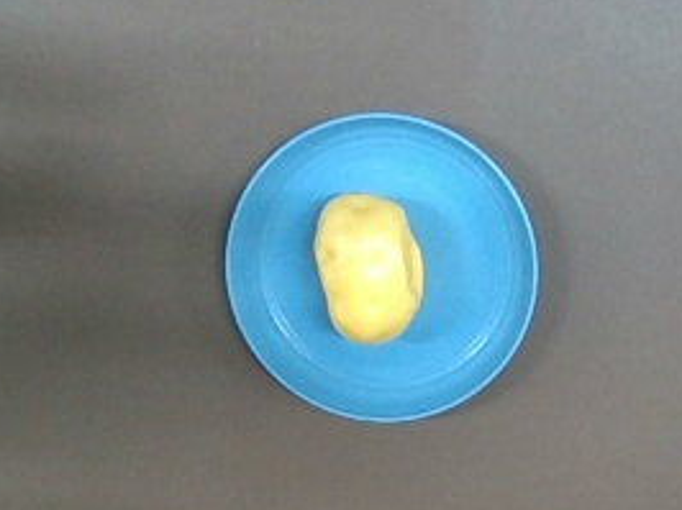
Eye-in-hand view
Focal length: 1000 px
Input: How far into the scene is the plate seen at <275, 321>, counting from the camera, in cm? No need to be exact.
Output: Somewhere near 65cm.
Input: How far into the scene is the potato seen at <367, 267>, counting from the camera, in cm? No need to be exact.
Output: Somewhere near 60cm.
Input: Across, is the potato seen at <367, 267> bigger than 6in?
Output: No.
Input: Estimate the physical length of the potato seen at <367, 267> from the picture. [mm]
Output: Around 94mm long.
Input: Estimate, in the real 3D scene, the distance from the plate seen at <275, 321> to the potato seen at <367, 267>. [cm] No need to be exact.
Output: Just about 9cm.
